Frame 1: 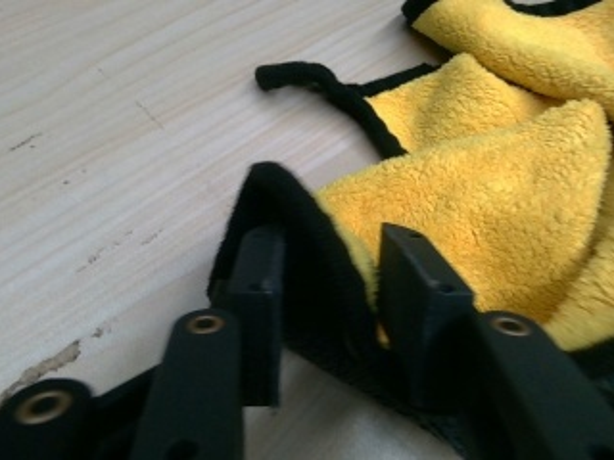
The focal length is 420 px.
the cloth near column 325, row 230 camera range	9.7cm
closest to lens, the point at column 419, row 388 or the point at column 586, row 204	the point at column 419, row 388
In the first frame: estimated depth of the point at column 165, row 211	14.8cm
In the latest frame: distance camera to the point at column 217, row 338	6.4cm
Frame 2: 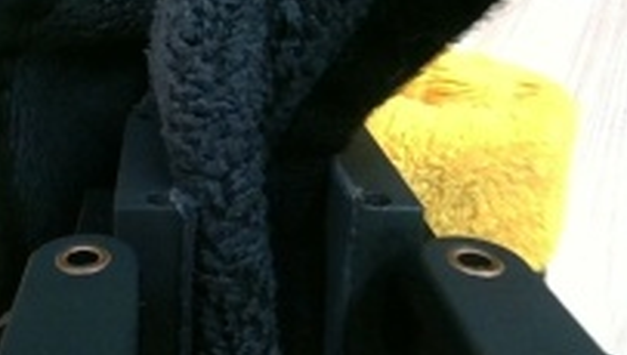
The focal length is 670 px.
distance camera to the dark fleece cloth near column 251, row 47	7.8cm
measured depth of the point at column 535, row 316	6.8cm
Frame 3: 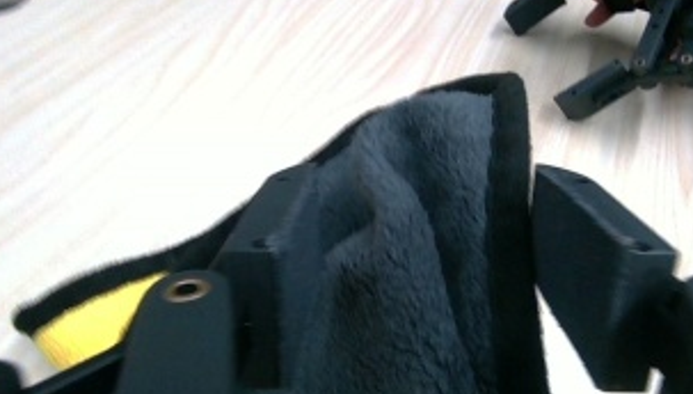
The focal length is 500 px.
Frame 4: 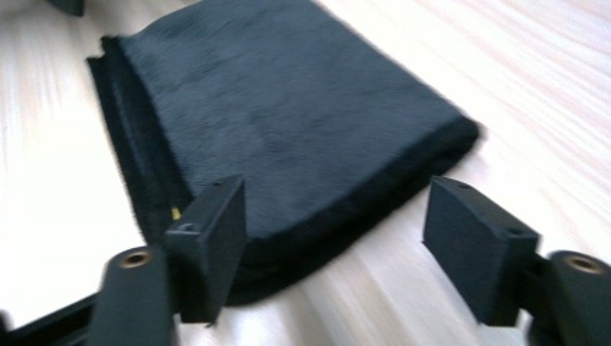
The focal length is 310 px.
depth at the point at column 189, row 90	18.6cm
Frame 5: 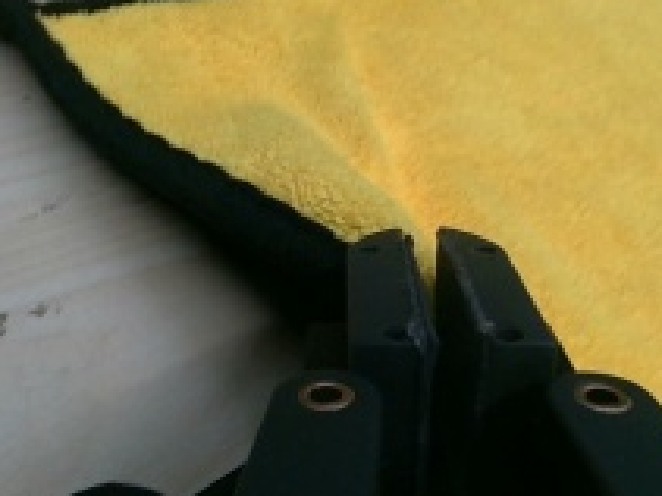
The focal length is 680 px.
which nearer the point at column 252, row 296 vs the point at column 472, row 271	the point at column 472, row 271
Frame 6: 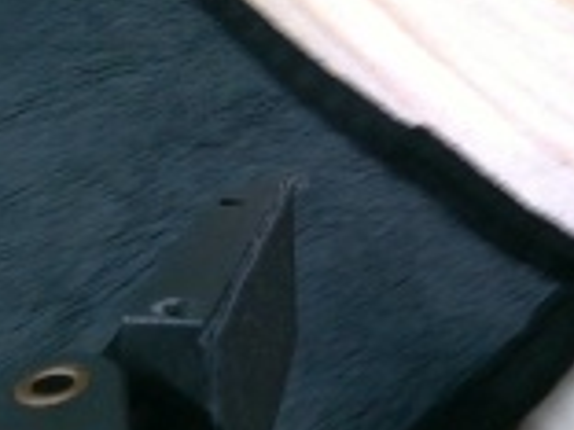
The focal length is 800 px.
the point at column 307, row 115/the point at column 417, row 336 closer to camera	the point at column 417, row 336
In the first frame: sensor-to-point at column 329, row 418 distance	12.2cm
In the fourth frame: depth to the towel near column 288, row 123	16.6cm
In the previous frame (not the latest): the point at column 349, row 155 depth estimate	17.4cm
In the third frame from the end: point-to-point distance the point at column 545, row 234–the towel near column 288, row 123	12.9cm
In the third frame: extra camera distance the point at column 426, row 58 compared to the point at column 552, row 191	23.4cm
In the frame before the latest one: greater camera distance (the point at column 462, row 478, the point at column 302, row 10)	the point at column 302, row 10
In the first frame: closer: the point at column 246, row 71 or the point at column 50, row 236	the point at column 50, row 236
